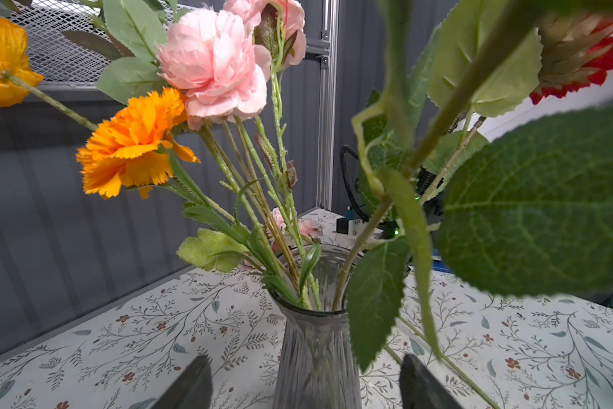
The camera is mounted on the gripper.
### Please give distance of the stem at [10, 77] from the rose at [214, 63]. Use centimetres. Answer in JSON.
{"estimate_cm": 15}

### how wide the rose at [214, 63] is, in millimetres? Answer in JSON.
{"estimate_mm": 56}

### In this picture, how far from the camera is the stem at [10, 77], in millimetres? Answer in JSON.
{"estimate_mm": 188}

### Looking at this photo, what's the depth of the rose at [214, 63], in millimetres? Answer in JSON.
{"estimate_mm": 162}

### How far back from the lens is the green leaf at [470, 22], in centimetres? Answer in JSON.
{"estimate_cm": 18}

